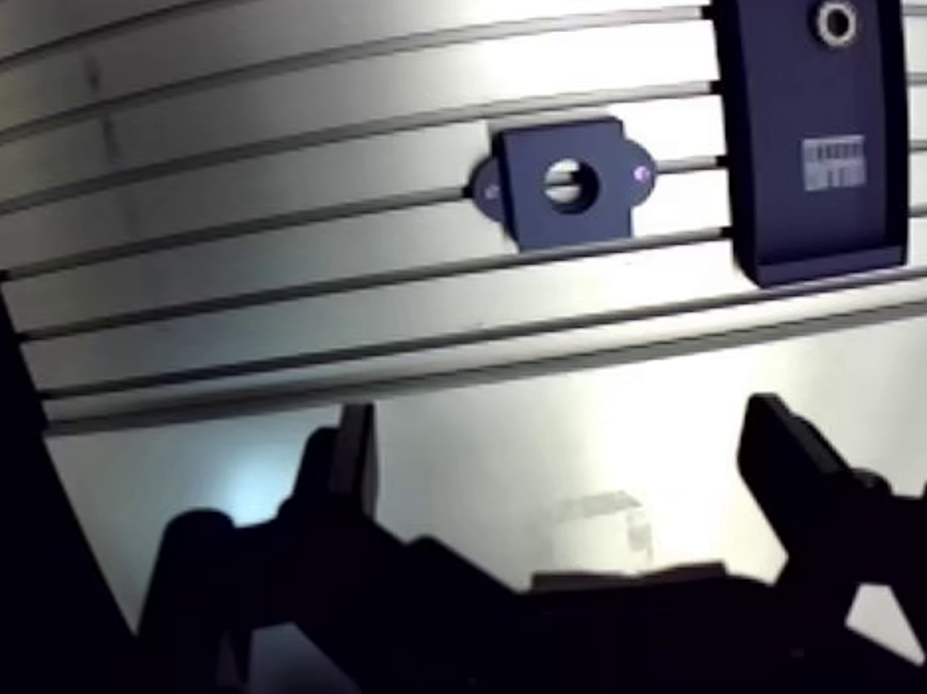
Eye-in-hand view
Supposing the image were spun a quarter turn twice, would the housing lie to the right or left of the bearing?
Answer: right
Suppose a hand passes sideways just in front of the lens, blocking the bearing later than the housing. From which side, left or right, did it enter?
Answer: left
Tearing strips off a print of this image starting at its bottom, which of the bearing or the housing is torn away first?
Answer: the housing
